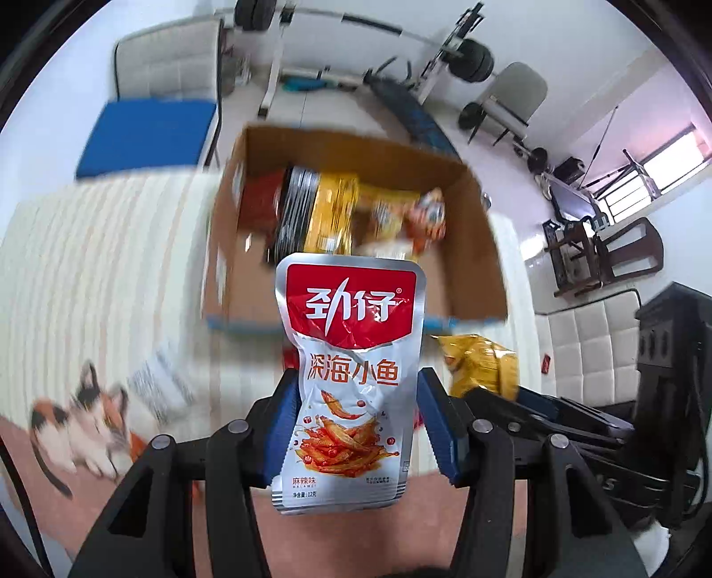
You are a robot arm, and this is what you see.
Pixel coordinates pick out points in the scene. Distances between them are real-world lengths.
direct distance the point at (293, 295)–the point at (536, 247): 210.7 cm
camera depth of the point at (444, 248): 41.8 cm
the point at (293, 295) z-depth: 11.1 cm
the point at (513, 173) camera depth: 186.4 cm
lens-to-point at (130, 301) distance: 27.5 cm
depth to the point at (536, 247): 167.7 cm
